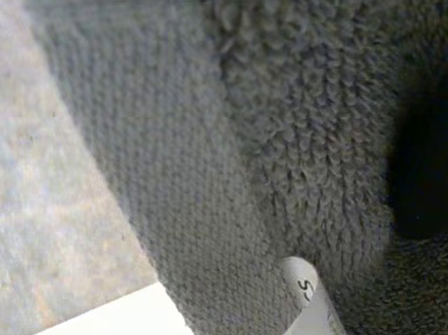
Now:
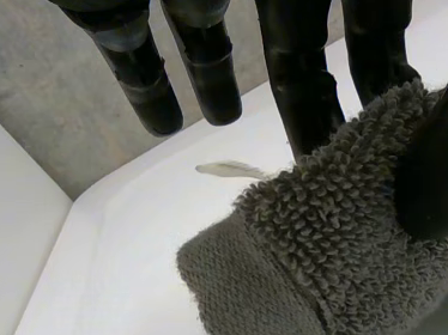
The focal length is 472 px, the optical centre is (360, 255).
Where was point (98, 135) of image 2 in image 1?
[27, 294]
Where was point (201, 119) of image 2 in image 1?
[151, 285]
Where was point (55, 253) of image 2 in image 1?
out of view
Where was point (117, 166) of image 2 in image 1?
[42, 329]
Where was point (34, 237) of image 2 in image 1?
out of view
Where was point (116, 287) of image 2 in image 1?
out of view
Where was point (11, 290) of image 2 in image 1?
out of view
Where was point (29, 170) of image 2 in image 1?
out of view
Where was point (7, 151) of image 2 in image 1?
out of view
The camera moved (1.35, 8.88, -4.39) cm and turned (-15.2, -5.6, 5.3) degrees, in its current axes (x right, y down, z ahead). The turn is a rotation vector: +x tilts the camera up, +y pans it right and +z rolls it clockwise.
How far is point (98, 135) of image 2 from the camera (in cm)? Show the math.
Same point in image 1: (27, 294)
Lens distortion: too large to triangulate
Depth by eye ≈ 61.7 cm
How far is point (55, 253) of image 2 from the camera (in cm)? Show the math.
Same point in image 1: out of view, so can't triangulate
Depth by eye ≈ 47.8 cm
